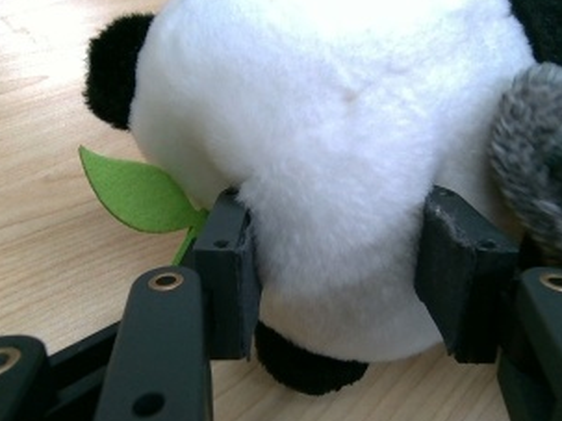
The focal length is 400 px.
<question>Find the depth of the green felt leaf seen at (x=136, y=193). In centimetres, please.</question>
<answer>12.4 centimetres</answer>
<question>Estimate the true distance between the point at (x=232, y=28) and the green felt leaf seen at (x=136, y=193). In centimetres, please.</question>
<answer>5.6 centimetres</answer>
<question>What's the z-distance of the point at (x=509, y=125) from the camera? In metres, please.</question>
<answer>0.092 metres</answer>
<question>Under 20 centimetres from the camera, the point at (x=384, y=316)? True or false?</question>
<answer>true</answer>
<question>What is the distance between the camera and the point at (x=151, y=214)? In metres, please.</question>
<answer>0.126 metres</answer>
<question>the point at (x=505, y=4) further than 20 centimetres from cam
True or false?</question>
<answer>false</answer>
